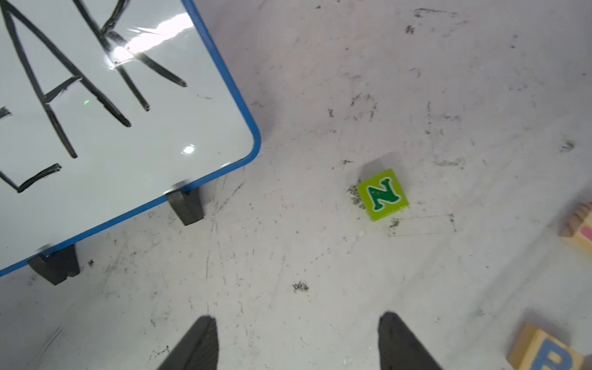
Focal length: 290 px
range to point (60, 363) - 28cm.
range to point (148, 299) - 27cm.
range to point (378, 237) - 24cm.
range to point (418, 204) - 23cm.
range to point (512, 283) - 21cm.
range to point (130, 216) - 26cm.
